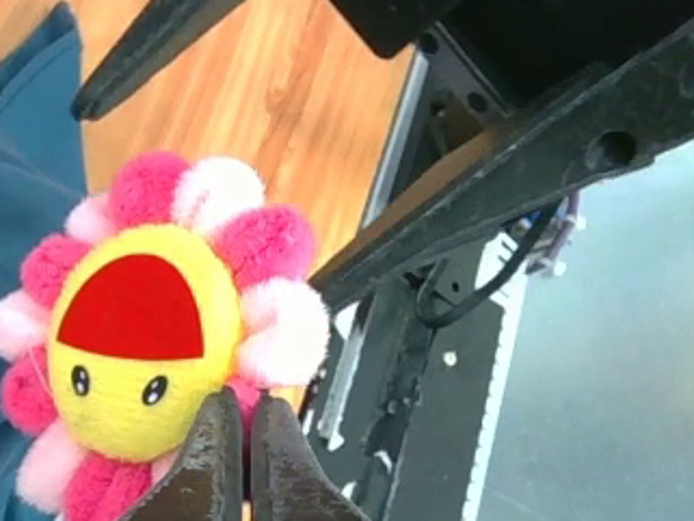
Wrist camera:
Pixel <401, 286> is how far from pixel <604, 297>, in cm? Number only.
19.8
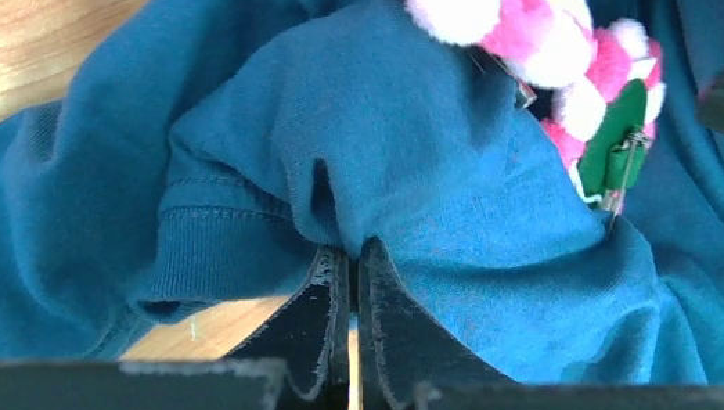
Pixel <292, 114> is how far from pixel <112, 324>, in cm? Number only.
5.9
